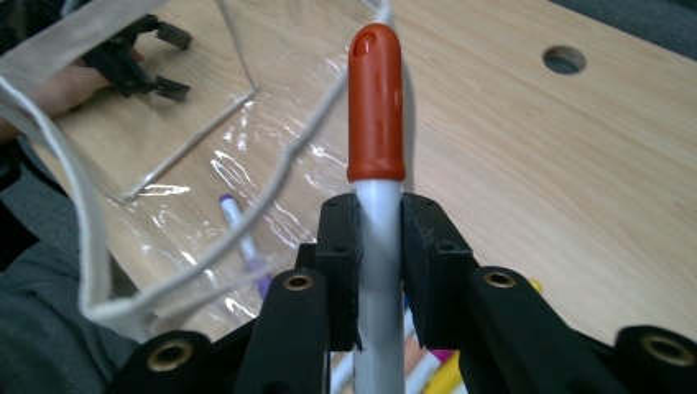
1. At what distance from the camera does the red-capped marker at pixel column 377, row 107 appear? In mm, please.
107 mm
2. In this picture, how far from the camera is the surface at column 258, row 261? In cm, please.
34.4 cm
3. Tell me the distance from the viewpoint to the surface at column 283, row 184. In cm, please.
38.1 cm
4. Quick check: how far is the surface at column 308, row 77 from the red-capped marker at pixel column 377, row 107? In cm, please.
36.7 cm
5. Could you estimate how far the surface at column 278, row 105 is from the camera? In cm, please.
43.0 cm
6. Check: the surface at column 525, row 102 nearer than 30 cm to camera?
nope
